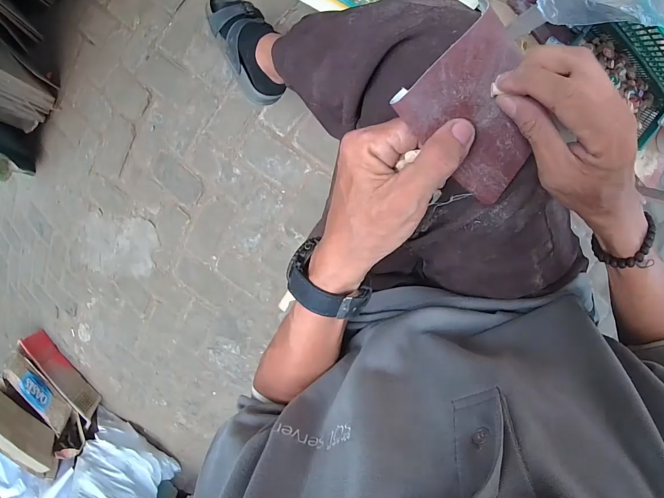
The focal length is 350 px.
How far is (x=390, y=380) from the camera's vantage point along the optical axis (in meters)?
0.26

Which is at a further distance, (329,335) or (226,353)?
(226,353)

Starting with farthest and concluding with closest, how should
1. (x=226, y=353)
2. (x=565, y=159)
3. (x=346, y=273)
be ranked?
(x=226, y=353) > (x=346, y=273) > (x=565, y=159)

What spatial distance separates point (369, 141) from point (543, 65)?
0.379 feet

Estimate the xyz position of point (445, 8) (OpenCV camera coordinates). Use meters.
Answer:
(0.068, -0.166, 0.191)

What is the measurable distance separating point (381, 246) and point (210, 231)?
2.631 ft

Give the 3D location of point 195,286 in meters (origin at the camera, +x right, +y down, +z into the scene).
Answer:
(-0.407, 0.111, 0.987)

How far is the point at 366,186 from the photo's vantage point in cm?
21.1

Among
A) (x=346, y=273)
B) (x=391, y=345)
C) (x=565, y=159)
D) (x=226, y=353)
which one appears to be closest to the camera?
(x=565, y=159)

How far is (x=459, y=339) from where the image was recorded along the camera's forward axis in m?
0.29

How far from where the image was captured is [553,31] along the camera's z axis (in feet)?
1.76

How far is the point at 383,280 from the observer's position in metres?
0.36

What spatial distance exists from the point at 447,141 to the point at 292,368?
0.23m

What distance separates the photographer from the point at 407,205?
0.20 meters

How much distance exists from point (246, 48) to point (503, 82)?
1.660ft

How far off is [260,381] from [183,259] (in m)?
0.74

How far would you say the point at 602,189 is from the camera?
0.529 feet

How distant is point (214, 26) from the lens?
54.3 centimetres

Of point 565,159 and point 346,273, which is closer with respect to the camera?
point 565,159

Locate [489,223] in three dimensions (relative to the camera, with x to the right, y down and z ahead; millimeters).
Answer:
(123, -20, 257)

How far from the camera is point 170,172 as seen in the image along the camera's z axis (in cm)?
90.7

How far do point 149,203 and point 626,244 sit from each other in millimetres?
1074
